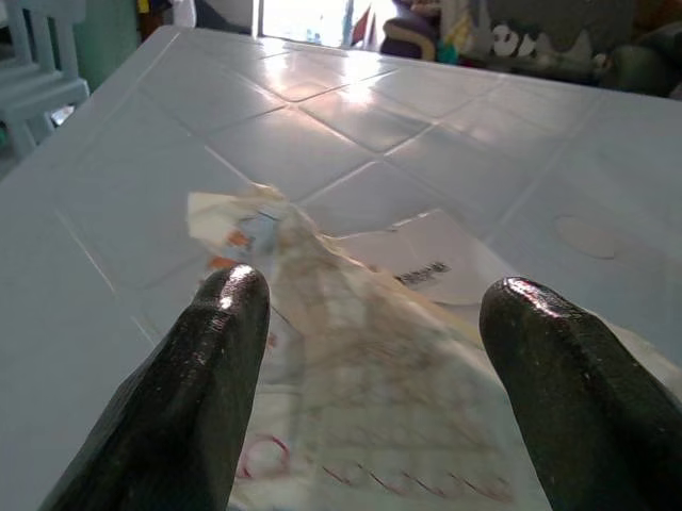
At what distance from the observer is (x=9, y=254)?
0.679 feet

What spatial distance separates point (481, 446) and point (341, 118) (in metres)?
0.324

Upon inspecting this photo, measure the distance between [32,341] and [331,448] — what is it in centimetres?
12.7

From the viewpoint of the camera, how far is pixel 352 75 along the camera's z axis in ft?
1.642

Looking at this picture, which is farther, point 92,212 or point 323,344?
point 92,212

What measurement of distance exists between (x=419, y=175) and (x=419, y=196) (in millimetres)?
34

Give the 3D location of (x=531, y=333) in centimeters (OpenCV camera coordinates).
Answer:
(3.5, 1.5, 8.3)

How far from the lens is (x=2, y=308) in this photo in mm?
183

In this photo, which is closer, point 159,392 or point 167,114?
point 159,392

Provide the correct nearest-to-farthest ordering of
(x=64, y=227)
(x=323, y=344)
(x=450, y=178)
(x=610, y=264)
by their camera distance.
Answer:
(x=323, y=344) → (x=64, y=227) → (x=610, y=264) → (x=450, y=178)

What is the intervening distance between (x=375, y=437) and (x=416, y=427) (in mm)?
14

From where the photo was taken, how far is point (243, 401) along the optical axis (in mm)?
80

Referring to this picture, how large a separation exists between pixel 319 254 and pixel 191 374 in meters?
0.100

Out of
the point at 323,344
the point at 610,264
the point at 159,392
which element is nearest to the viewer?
the point at 159,392

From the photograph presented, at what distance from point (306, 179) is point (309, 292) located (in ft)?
0.524

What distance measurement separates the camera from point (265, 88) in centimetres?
42.7

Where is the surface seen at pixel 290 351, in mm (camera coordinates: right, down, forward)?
(-21, 38, 167)

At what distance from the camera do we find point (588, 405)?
0.065 m

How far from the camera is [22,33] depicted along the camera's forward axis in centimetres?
126.4

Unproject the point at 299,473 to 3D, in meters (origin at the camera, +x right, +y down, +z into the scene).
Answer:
(-0.015, 0.074, 0.145)

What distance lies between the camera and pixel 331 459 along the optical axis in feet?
0.484

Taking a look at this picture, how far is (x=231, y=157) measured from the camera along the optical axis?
315 millimetres

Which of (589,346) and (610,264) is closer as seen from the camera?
(589,346)
